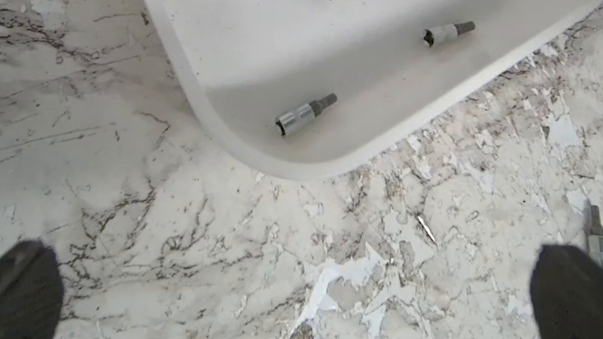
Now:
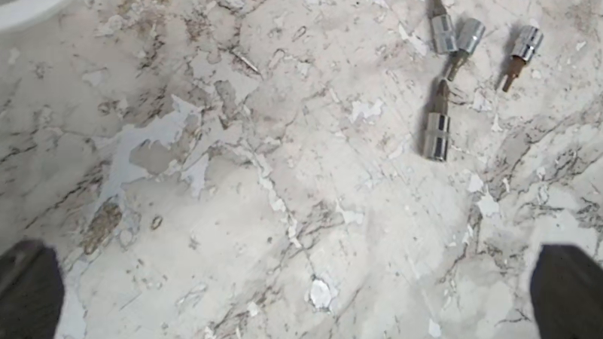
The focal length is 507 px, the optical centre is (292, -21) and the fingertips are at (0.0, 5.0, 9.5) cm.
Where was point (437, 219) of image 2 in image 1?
out of view
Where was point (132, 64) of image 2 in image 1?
[341, 206]
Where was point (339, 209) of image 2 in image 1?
out of view
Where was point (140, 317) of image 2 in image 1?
out of view
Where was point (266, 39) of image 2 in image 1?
[444, 214]
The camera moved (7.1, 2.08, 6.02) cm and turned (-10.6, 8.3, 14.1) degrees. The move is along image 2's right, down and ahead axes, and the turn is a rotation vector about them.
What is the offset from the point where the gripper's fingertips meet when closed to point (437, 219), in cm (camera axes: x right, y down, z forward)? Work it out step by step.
Same point in image 1: out of view, so can't triangulate
Estimated depth ≈ 24.0 cm
Right of the camera ≈ 6.8 cm
Down from the camera ≈ 10.6 cm
From the fingertips = (right, down, depth) − fingertips = (6.8, 10.6, 24.0) − (0.0, 5.0, 9.5) = (6.8, 5.6, 14.5) cm
If I closed now, would that point be between the fingertips? no
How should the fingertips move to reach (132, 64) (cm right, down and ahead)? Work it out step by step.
Same point in image 1: (341, 206)
Lens distortion: small
Without the rotation = (341, 206) rotated by (10.6, -8.3, -14.1) degrees = (306, 92)
Shift in x = 306 − 132 = 174 px
Pixels from centre = 306 − 292 = 14 px
Depth = (focal length × move right − pixels from centre × move ahead) / shift = (507 × 7.1 − 14 × 6.02) / 174 = (3599.7 − 84.28) / 174 = 3515.42 / 174 = 20.2 cm
Right of the camera ≈ -6.4 cm
Down from the camera ≈ 3.1 cm
From the fingertips = (right, down, depth) − fingertips = (-6.4, 3.1, 20.2) − (0.0, 5.0, 9.5) = (-6.4, -1.9, 10.7) cm
If I closed now, would that point be between the fingertips? no
